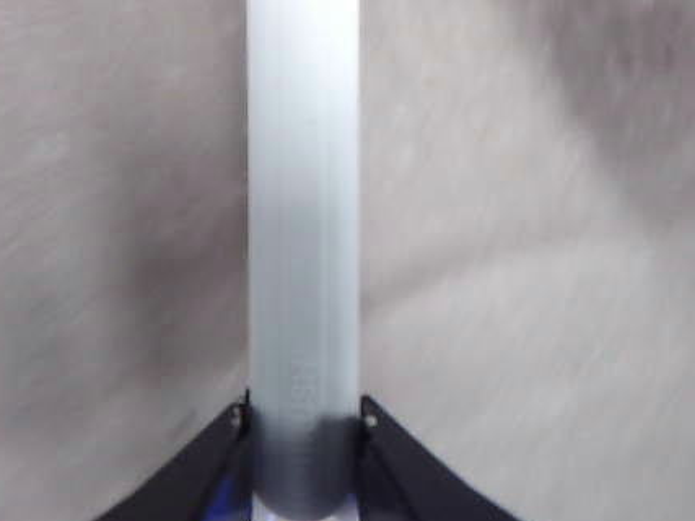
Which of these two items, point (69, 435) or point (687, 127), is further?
point (687, 127)

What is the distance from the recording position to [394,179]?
356 millimetres

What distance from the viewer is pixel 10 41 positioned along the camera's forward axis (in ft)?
1.167

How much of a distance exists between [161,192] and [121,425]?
0.107 metres

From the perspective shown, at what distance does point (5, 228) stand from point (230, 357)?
4.54 inches

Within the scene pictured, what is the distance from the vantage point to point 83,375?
299 millimetres

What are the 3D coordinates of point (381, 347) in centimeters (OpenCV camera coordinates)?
(1.5, 3.8, 32.2)

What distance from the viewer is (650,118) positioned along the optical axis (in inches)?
15.35

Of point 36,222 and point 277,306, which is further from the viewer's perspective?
point 36,222

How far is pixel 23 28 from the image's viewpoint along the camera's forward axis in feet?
1.180

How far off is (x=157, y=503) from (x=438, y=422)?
9.22 inches

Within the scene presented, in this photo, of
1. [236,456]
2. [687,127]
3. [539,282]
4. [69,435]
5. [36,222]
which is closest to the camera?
[236,456]

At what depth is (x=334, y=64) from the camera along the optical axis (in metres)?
0.112

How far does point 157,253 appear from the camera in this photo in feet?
1.064

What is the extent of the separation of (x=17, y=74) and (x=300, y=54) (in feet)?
0.946

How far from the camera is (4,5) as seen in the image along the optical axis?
1.192 ft

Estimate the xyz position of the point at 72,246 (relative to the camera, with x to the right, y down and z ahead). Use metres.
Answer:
(-0.121, -0.006, 0.320)

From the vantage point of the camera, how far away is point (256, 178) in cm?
11.6

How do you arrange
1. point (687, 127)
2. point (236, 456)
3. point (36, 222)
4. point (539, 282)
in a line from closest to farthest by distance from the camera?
point (236, 456)
point (36, 222)
point (539, 282)
point (687, 127)

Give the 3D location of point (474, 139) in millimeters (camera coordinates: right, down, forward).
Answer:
(63, -60, 371)

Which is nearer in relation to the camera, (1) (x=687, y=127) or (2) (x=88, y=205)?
(2) (x=88, y=205)

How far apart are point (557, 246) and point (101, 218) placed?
0.211 m

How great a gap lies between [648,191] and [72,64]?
0.288 meters
